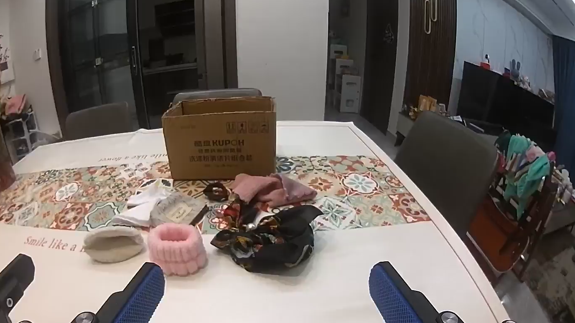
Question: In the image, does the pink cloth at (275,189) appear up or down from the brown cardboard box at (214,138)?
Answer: down

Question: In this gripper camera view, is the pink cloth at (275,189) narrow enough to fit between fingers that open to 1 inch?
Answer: no

